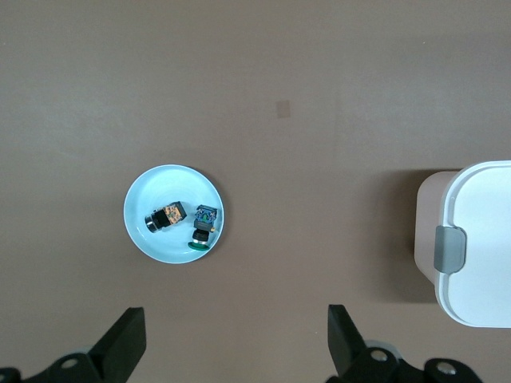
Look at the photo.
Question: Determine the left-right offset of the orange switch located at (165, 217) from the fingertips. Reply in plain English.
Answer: To be in line with the orange switch located at (165, 217), the fingertips should slide 6.1 inches left.

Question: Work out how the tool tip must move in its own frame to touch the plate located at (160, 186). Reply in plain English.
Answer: The hand-frame displacement from the fingertips to the plate located at (160, 186) is 6.8 inches left, 1.7 inches up and 16.3 inches forward.

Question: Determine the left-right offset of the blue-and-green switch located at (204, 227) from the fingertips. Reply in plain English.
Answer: To be in line with the blue-and-green switch located at (204, 227), the fingertips should slide 3.4 inches left.

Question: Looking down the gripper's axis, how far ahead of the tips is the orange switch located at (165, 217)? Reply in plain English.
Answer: The along-axis distance from the fingertips to the orange switch located at (165, 217) works out to 15.3 inches.

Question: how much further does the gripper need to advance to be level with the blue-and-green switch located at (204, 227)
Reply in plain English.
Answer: The gripper's remaining advance to be level with the blue-and-green switch located at (204, 227) is 15.3 inches.

